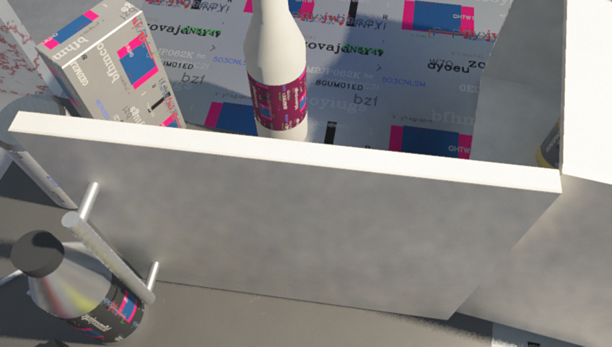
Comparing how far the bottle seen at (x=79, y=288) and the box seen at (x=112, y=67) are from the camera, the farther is the box.
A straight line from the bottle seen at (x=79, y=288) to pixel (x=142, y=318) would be 4.6 inches long.
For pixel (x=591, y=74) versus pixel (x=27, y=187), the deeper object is pixel (x=27, y=187).
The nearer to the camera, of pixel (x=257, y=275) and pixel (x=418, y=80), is pixel (x=257, y=275).
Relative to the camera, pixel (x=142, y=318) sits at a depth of 18.3 inches.
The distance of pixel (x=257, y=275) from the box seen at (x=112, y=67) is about 9.1 inches.
